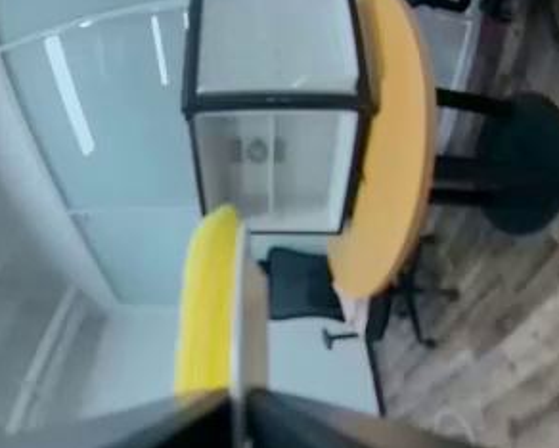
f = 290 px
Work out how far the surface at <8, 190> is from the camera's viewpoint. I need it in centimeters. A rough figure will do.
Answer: 144 cm.
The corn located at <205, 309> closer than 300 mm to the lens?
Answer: Yes.
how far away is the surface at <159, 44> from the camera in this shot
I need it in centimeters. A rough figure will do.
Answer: 107 cm.
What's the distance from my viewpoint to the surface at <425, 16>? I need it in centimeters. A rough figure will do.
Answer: 106 cm.
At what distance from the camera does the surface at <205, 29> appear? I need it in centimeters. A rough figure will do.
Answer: 63 cm.
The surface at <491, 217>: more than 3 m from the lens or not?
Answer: No.
